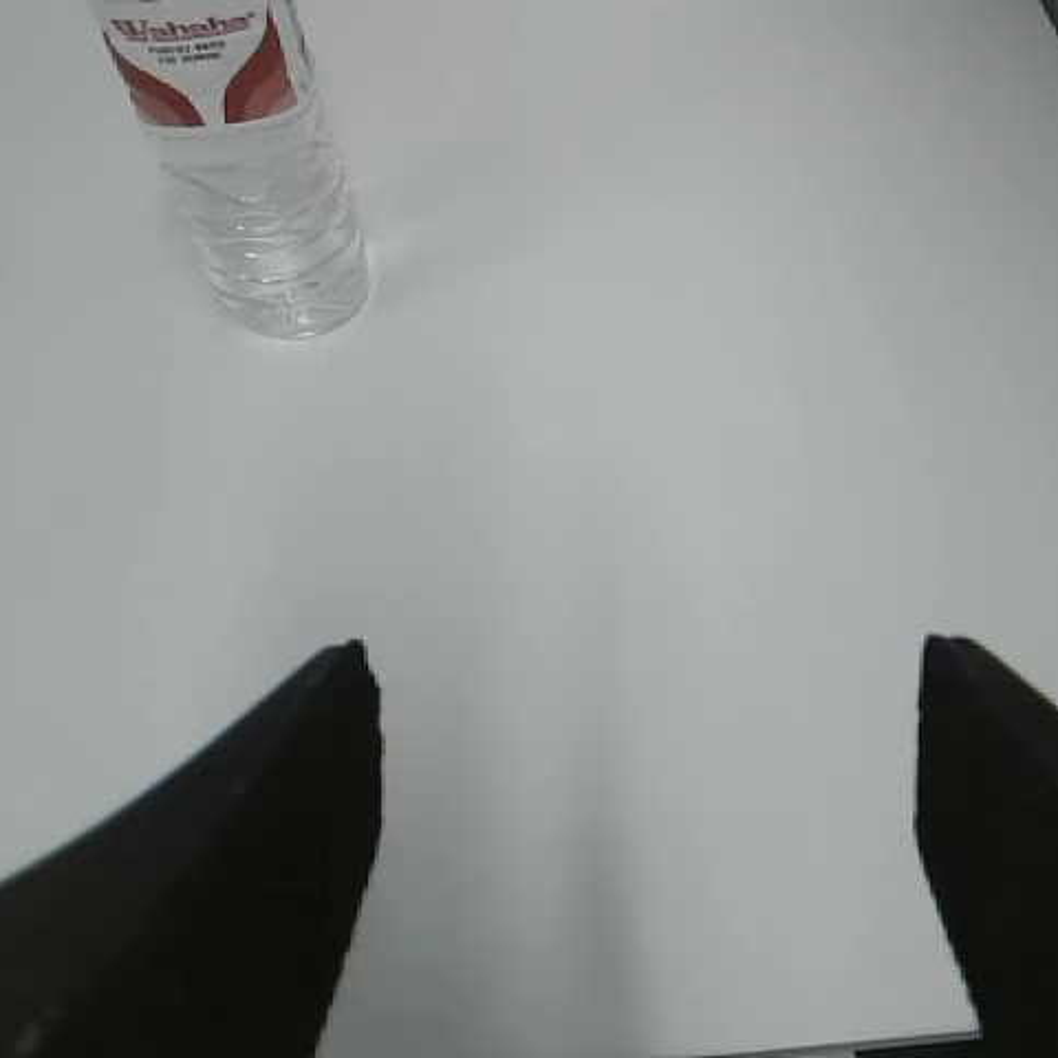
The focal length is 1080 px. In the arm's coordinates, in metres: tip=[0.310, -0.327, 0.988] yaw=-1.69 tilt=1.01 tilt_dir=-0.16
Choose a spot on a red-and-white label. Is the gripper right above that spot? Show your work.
Red-and-white label: at (201, 65)
Going straight down, the gripper lands at: (578, 1014)
Error right in the image ≈ -0.128 m
Error up in the image ≈ 0.259 m
Image right, in the arm's axes = (cos(yaw), sin(yaw)) = (cos(-1.69), sin(-1.69)) = (-0.119, -0.993)
Image up, in the arm's axes = (-sin(yaw), cos(yaw)) = (0.993, -0.119)
Move = error right · image right + error up · image up = -0.128 · (-0.119, -0.993) + 0.259 · (0.993, -0.119) = (0.272, 0.096) m
Goal = tip + move = (0.310, -0.327) + (0.272, 0.096) = (0.582, -0.231) m
Length of the move = √(0.272² + 0.096²) = 0.288 m
Lined up (within 0.02 m)? 0.288 ≥ 0.02, so no
